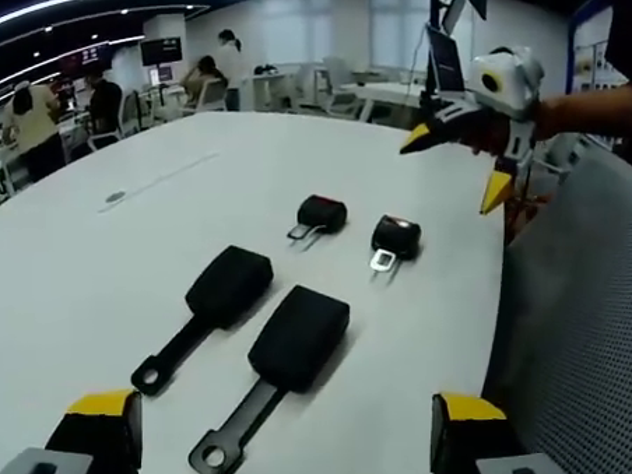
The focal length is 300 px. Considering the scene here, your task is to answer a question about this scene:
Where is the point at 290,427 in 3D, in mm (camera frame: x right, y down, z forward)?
(-14, 125, 167)

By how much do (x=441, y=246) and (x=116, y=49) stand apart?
6.557 meters

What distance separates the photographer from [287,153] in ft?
1.889

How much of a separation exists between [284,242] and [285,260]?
31 mm

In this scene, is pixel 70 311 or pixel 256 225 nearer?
pixel 70 311

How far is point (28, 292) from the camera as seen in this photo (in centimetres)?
23.8

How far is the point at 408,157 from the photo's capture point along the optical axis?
577 millimetres

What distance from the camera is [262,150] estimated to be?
590mm

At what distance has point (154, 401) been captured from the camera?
0.170 meters

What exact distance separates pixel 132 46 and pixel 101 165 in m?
5.996

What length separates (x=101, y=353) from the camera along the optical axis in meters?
0.196

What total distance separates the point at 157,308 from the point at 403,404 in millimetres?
228

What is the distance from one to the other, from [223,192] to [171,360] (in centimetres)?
29.1

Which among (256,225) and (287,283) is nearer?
(287,283)

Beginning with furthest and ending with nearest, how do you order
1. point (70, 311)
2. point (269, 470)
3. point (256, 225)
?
1. point (256, 225)
2. point (70, 311)
3. point (269, 470)

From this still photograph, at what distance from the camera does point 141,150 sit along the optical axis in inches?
26.07

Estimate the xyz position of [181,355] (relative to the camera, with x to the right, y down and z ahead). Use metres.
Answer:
(-0.106, 0.095, 0.205)

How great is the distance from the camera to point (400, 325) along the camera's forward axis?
0.789ft

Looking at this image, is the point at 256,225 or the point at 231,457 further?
the point at 256,225

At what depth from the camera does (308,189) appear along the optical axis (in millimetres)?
440

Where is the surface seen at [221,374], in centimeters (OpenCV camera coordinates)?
(-6.9, 10.3, 19.7)

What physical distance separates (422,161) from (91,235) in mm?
602

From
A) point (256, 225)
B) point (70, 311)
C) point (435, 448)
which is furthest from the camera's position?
point (256, 225)
